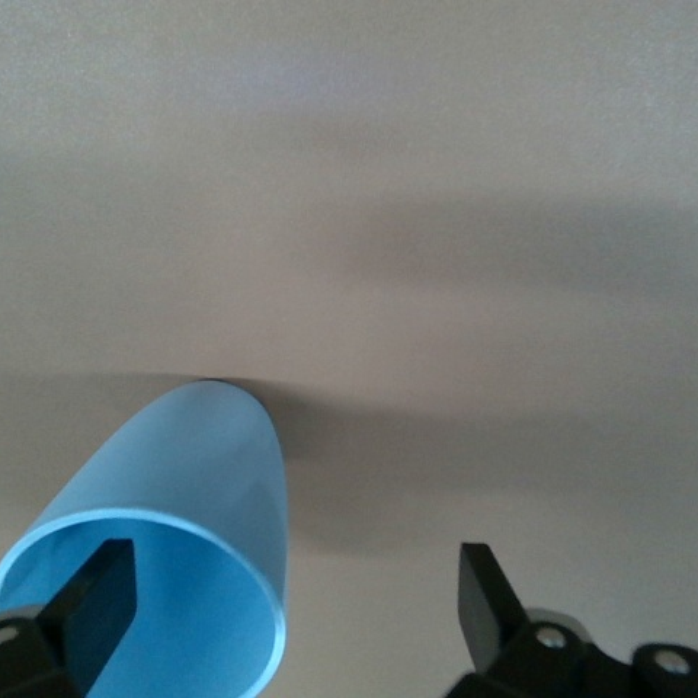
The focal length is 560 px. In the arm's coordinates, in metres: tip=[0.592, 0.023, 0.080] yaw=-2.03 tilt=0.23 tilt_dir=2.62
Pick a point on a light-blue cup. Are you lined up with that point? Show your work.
Light-blue cup: at (185, 483)
Where the gripper would land: (302, 556)
Offset right in the picture ≈ -0.031 m
Offset up in the picture ≈ 0.026 m
Picture right, in the arm's axes = (cos(yaw), sin(yaw)) = (cos(-2.03), sin(-2.03)) = (-0.443, -0.896)
Picture up, in the arm's axes = (-sin(yaw), cos(yaw)) = (0.896, -0.443)
Move = offset right * picture right + offset up * picture up = -0.031 * (-0.443, -0.896) + 0.026 * (0.896, -0.443) = (0.037, 0.016) m
New position = tip + move = (0.592, 0.023) + (0.037, 0.016) = (0.629, 0.039) m
Length of the move = sqrt(0.037^2 + 0.016^2) = 0.040 m
Lined up (within 0.02 m)? 0.040 >= 0.02, so no
